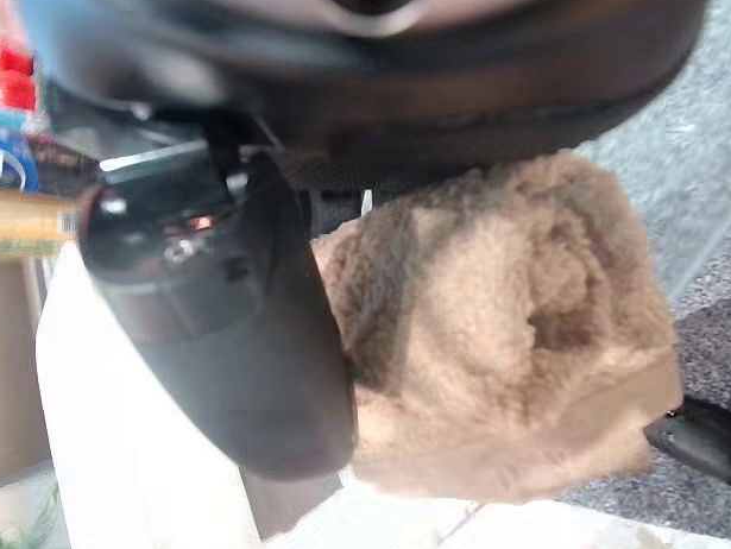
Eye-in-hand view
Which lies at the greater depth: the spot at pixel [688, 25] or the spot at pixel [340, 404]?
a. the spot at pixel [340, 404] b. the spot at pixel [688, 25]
a

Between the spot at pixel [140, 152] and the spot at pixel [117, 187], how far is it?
0.006 m

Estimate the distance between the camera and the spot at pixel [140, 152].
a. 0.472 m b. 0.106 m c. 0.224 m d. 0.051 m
d

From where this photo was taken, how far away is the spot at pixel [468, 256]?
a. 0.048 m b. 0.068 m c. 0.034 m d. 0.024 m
b

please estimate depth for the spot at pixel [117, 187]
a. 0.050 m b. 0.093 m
a

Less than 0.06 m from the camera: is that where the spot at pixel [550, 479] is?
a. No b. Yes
a

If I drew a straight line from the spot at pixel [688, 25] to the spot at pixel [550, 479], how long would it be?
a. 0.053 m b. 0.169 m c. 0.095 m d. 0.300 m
c

